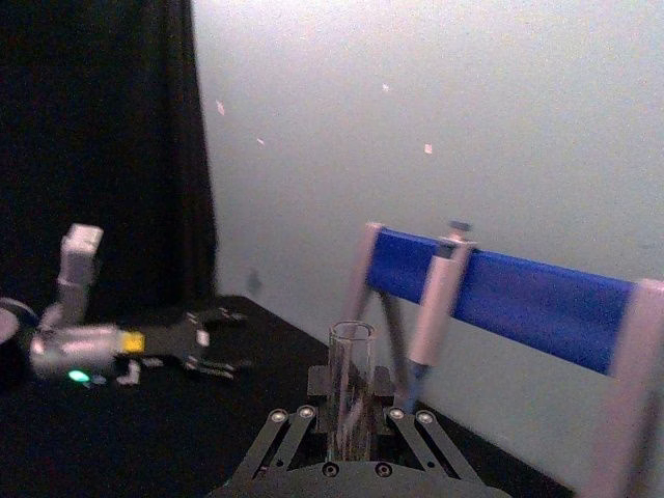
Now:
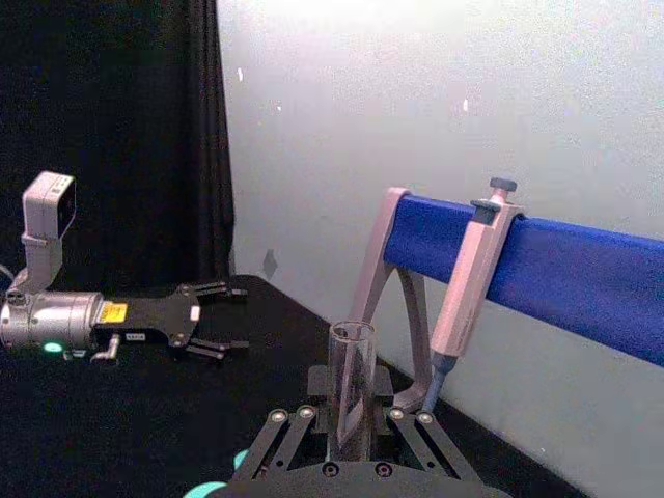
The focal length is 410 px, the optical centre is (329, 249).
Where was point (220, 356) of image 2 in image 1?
[227, 375]
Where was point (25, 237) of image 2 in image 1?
[62, 282]
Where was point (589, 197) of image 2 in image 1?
[532, 229]
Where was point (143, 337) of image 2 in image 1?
[159, 362]
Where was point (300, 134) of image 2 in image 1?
[282, 165]
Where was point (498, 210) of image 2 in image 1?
[455, 246]
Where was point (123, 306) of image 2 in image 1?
[141, 336]
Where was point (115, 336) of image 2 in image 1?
[133, 363]
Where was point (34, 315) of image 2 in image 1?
[62, 348]
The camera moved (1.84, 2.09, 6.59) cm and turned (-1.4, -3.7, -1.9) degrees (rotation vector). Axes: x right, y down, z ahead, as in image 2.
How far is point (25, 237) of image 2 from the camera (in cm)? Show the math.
Same point in image 1: (62, 282)
Lens distortion: small
Without the rotation = (62, 282) rotated by (1.4, 3.7, 1.9) degrees = (98, 263)
Shift in x = 98 − 25 = 73 px
Pixels from centre = 98 − 329 = -231 px
Depth = (focal length × move right − pixels from centre × move ahead) ÷ shift = (410 × 1.84 − (-231) × 6.59) ÷ 73 = (754.4 − (-1522.29)) ÷ 73 = 2276.69 ÷ 73 = 31.2 cm
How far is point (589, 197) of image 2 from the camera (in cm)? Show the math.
Same point in image 1: (532, 229)
Lens distortion: small
Without the rotation = (532, 229) rotated by (1.4, 3.7, 1.9) degrees = (567, 226)
Shift in y = 226 − 197 = 29 px
Pixels from centre = 226 − 249 = -23 px
Depth = (focal length × move down − pixels from centre × move ahead) ÷ shift = (410 × 2.09 − (-23) × 6.59) ÷ 29 = (856.9 − (-151.57)) ÷ 29 = 1008.47 ÷ 29 = 34.8 cm
